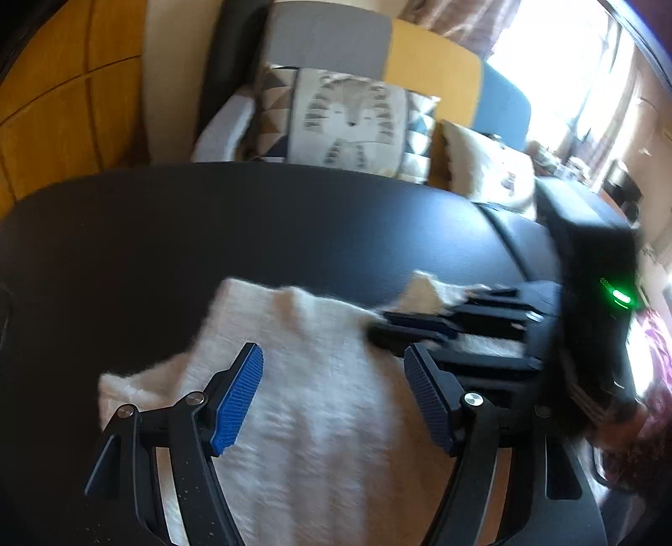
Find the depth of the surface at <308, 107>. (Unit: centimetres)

56.6 centimetres

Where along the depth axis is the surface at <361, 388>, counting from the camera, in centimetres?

14.9 centimetres

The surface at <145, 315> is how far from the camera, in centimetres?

17.3 centimetres

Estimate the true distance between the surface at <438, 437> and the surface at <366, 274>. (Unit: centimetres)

18.6 centimetres

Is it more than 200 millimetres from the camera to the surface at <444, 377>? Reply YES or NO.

NO

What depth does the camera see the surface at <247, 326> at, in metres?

0.166 metres

